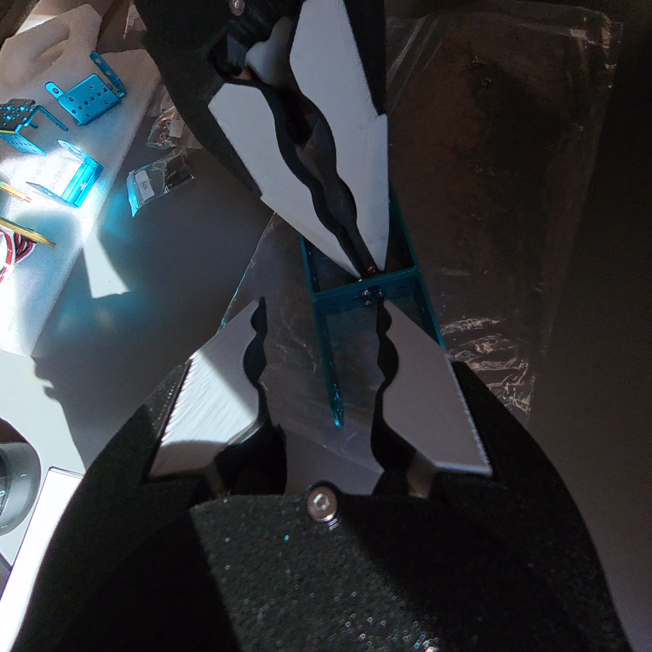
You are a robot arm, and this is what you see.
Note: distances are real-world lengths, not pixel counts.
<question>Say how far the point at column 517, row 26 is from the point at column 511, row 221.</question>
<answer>151 millimetres</answer>
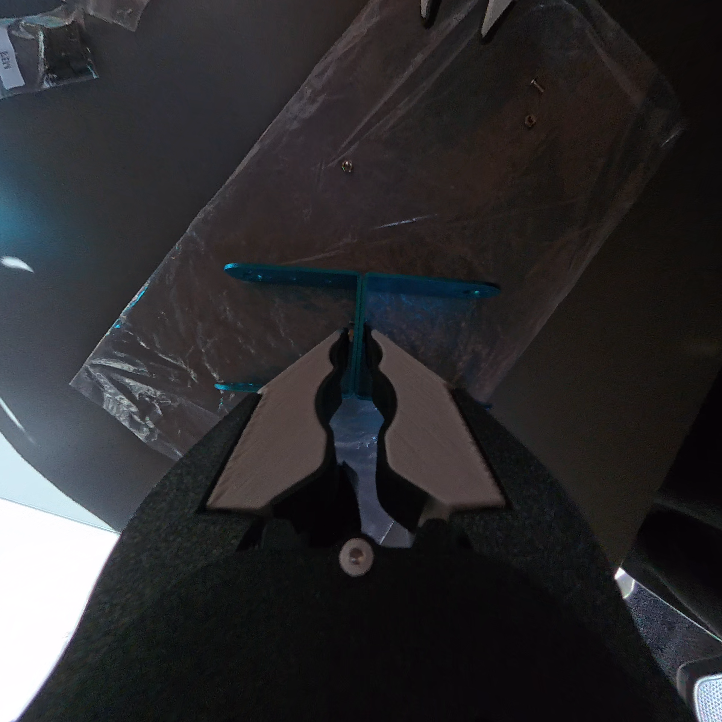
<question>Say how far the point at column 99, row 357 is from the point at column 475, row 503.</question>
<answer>187 millimetres</answer>
